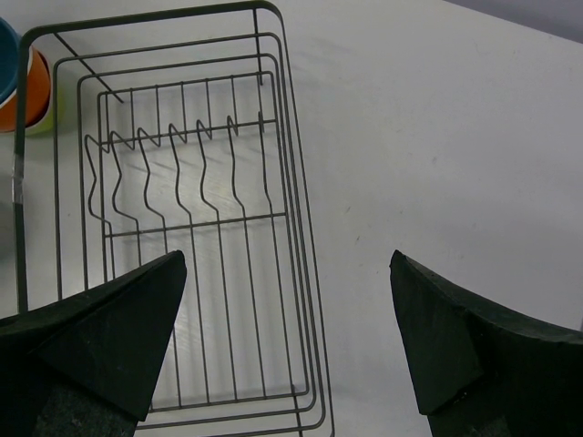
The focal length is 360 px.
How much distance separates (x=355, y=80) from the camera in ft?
1.442

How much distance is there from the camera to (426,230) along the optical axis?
41.2 cm

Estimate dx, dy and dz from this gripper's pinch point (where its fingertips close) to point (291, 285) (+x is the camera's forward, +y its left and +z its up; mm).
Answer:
(256, 3, -59)

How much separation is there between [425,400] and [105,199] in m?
0.424

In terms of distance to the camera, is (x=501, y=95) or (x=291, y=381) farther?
(x=501, y=95)

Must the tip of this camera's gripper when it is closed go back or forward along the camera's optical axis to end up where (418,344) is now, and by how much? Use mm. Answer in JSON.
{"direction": "back", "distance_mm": 37}

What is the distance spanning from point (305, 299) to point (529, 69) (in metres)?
0.392

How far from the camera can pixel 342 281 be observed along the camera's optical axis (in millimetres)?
406

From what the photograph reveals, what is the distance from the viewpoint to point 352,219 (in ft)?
1.363

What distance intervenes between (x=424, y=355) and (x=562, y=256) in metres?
0.399

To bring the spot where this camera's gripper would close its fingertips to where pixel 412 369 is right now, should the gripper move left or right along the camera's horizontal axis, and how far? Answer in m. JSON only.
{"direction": "right", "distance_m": 0.043}

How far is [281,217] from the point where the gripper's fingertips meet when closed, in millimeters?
267

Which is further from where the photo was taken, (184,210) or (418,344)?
(184,210)

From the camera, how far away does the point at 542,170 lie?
42.0 cm

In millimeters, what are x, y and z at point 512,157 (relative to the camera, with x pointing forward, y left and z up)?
(423, -254, 71)

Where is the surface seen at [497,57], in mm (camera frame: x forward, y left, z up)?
(441, -247, 197)

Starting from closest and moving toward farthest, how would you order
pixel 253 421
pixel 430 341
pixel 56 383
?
pixel 56 383, pixel 430 341, pixel 253 421

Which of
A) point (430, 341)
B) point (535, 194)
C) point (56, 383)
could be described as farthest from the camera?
point (535, 194)

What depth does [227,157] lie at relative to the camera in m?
0.426

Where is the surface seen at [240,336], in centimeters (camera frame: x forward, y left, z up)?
(39.9, 6.5, -13.3)

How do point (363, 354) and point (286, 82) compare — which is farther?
point (286, 82)

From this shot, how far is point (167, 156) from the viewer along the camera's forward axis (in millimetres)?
428

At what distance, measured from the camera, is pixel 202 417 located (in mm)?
389

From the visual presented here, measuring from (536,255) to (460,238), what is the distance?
0.089m

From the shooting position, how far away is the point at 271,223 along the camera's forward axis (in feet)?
1.361

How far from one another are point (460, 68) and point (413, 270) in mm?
410

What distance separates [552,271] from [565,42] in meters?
0.287
